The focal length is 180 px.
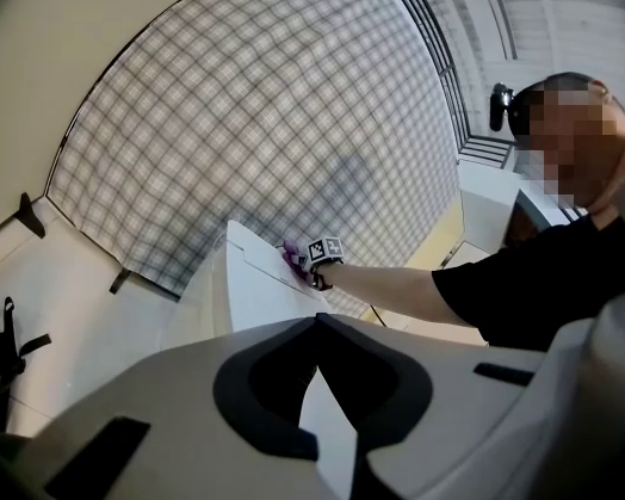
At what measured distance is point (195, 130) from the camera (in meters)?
0.44

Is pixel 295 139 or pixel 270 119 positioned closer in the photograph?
pixel 270 119

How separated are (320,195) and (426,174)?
815 millimetres

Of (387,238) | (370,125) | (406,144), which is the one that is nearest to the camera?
(370,125)

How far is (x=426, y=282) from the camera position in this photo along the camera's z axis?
1.135 feet

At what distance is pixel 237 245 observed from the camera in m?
0.43

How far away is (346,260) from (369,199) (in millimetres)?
372

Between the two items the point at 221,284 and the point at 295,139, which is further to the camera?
the point at 295,139

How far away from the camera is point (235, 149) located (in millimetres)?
521

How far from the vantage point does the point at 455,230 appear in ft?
5.36

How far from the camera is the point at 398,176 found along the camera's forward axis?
0.90 metres

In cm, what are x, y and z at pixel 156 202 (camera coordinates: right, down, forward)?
(-53.1, -14.9, 48.5)

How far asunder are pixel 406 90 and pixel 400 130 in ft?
0.74

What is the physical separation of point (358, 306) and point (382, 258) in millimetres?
438

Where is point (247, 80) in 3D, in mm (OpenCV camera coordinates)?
(-222, -556, 426)

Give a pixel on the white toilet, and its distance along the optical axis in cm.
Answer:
(257, 286), 36.1 cm

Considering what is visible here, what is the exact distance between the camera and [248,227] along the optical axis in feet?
2.21

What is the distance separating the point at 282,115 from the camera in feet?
1.72
